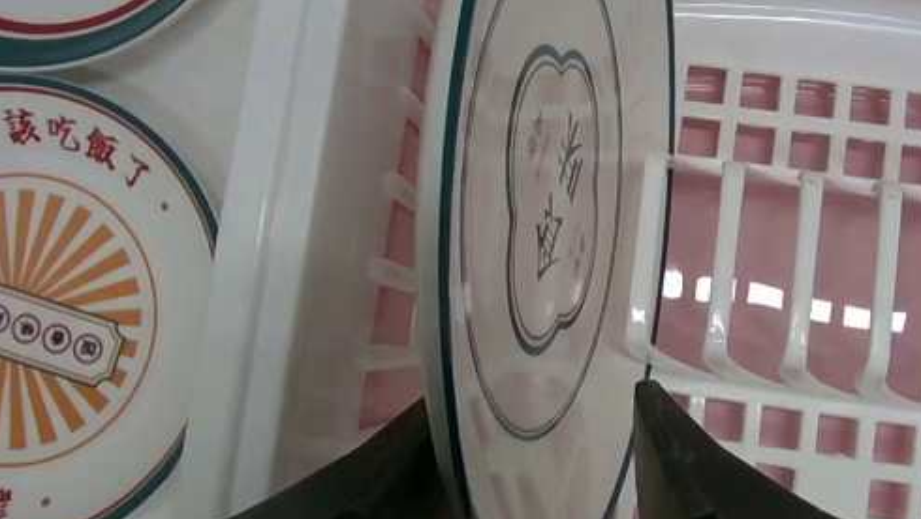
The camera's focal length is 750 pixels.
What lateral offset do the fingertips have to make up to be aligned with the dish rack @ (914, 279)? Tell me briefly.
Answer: Probably 12.6 centimetres to the right.
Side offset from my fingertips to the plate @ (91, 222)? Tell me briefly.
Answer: Roughly 17.7 centimetres to the left.
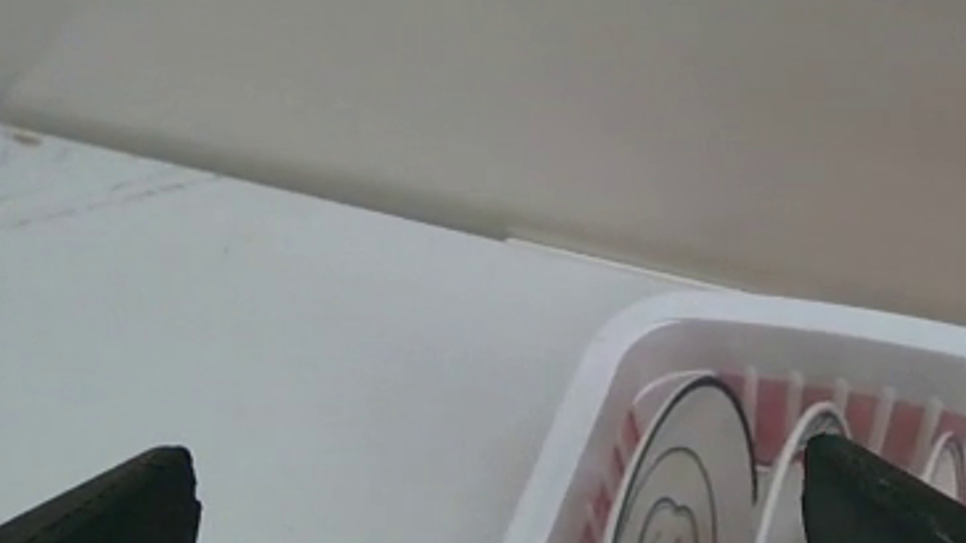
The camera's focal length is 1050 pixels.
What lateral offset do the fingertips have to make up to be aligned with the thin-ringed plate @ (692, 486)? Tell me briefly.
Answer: Probably 7.5 centimetres to the right.
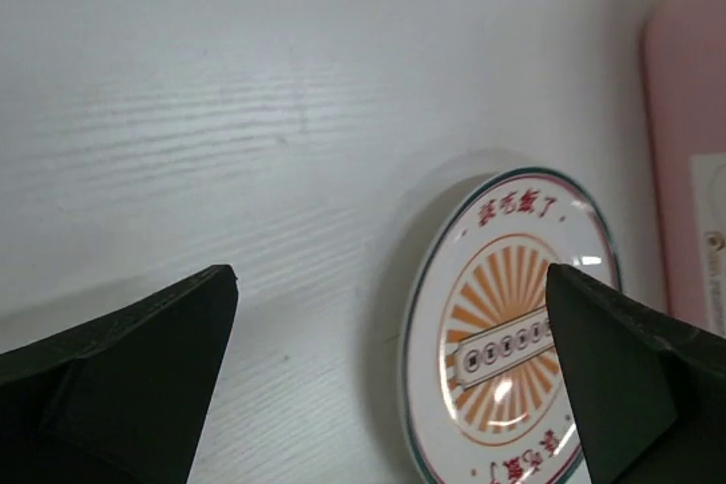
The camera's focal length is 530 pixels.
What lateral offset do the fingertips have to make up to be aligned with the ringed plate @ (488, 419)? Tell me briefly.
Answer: Probably 4.8 centimetres to the right.
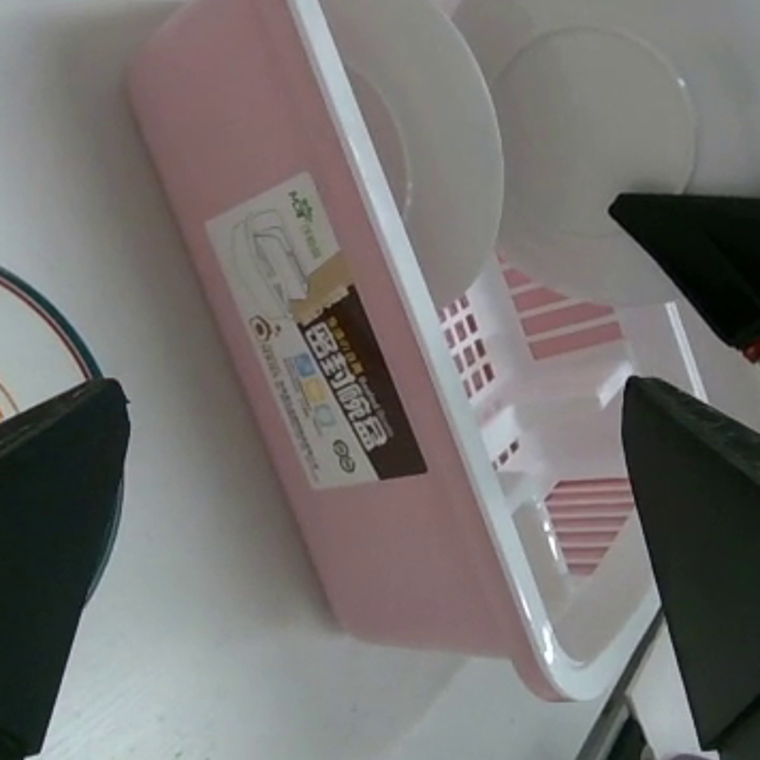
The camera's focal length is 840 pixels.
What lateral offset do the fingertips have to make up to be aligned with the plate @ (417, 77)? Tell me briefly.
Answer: Probably 1.4 centimetres to the right.
